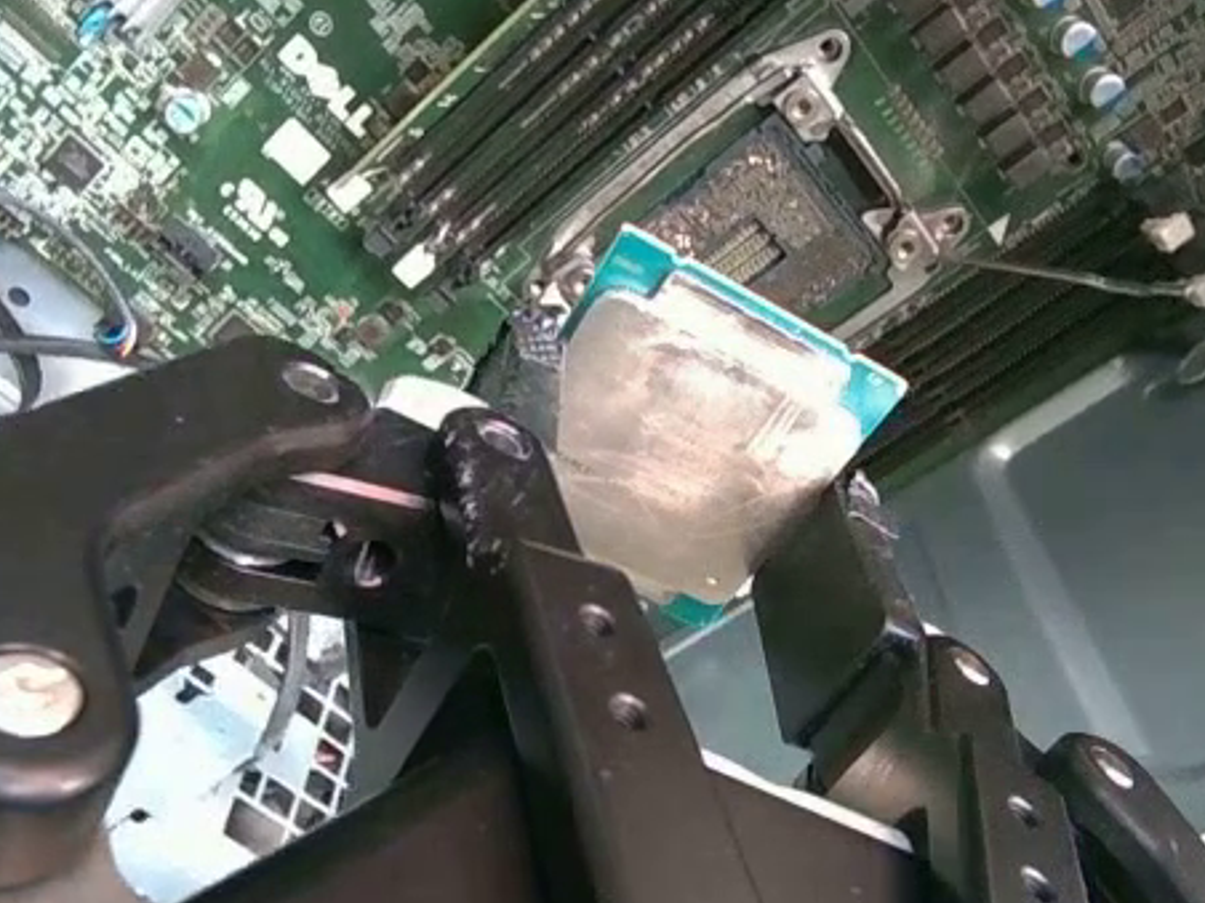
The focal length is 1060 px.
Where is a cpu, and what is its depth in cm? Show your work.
Location: (702, 427)
Edges: (563, 361), (804, 502)
Apparent size = √((804 − 563)² + (502 − 361)²) = 279 px
Actual size ≈ 4.0 cm
Depth = focal length × actual size ÷ apparent size = 1060 × 4.0 ÷ 279 = 15.2 cm
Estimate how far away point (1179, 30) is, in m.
0.25
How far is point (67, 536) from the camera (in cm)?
7.2
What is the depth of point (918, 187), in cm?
26.8
